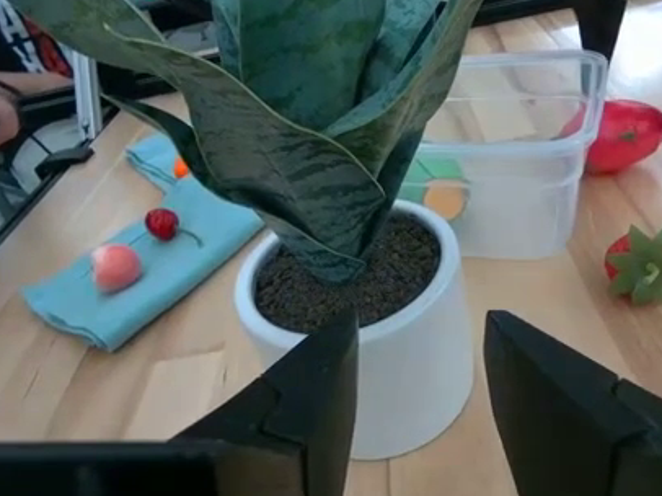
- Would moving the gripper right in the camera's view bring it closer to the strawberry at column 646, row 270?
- yes
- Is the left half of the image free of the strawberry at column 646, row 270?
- yes
